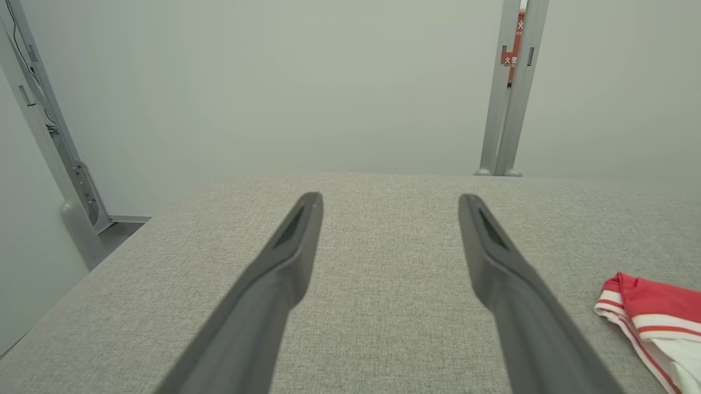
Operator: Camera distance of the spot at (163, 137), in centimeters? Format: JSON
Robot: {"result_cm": 81.9}
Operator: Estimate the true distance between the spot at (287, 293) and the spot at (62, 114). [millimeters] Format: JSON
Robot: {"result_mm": 1017}
